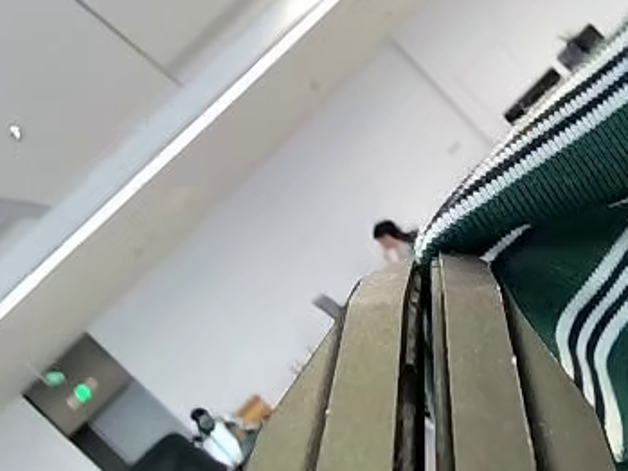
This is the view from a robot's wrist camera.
> How far is the spot at (382, 443) from me, looking through this camera? A rough figure will do.
It's about 60 mm away.
> Kindly provide the distance between the spot at (357, 439) and the spot at (547, 369). A rough figure will do.
Estimated: 26 mm.
> Please tell me the depth of the spot at (349, 419) as seen from the camera. A rough figure will do.
About 64 mm.
> How far does the spot at (600, 141) sit from the spot at (349, 419)? A rough figure will do.
I'd say 64 mm.
> Camera-to-spot at (314, 426) range? A rough figure will do.
66 mm or so.
> How far off is the spot at (382, 443) from the spot at (314, 426)? A rough figure will do.
Best guess: 9 mm.
> Report the depth value at the spot at (547, 369). A rough figure will do.
Approximately 65 mm.
